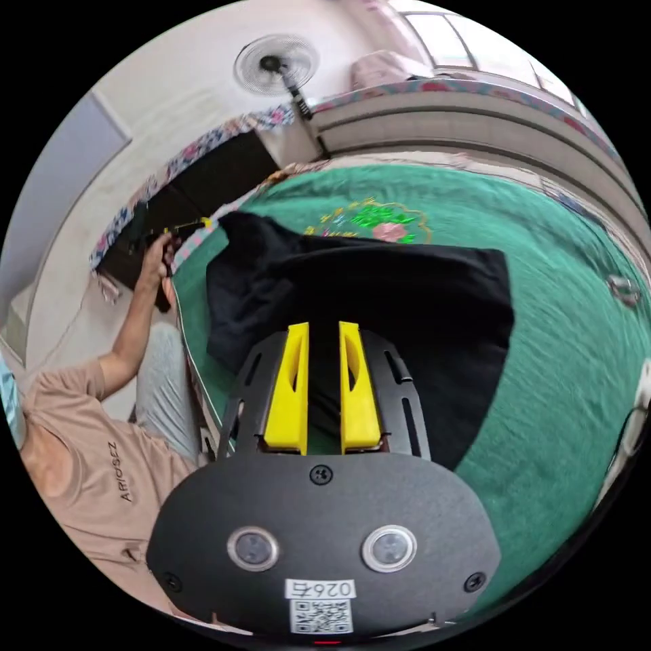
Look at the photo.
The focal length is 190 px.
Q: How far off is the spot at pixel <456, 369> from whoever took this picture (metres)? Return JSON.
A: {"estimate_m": 0.186}
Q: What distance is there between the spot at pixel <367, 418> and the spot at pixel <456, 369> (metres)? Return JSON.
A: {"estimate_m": 0.176}
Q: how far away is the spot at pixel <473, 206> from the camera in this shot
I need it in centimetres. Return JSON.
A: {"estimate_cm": 28.7}
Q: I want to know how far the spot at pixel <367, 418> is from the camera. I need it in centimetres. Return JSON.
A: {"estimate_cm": 6.7}
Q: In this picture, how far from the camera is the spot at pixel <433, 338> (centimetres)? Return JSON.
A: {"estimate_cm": 21.0}
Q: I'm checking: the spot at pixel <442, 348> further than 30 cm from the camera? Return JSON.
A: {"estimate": false}
